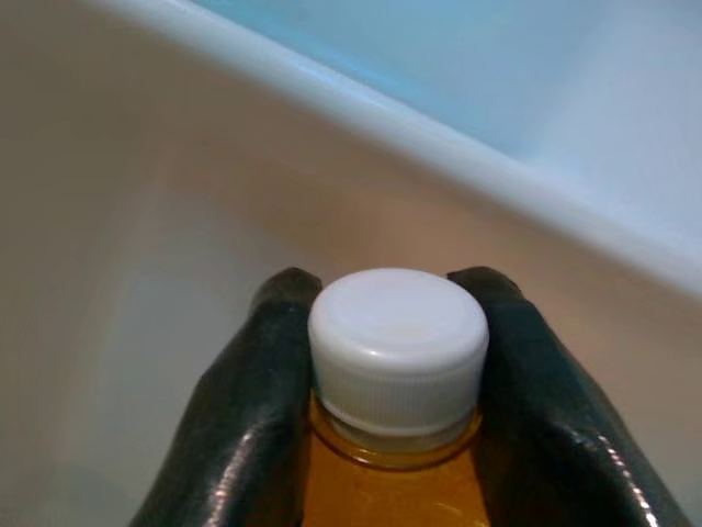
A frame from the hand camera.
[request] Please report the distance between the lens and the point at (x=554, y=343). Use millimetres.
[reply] 66 millimetres
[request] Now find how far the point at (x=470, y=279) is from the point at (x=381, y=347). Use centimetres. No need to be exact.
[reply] 3 centimetres
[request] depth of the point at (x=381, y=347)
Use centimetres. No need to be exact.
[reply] 6 centimetres
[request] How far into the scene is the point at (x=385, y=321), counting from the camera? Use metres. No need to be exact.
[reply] 0.06 metres
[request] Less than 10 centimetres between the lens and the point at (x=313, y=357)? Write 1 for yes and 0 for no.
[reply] 1
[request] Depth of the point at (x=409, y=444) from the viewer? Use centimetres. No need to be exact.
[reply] 6 centimetres
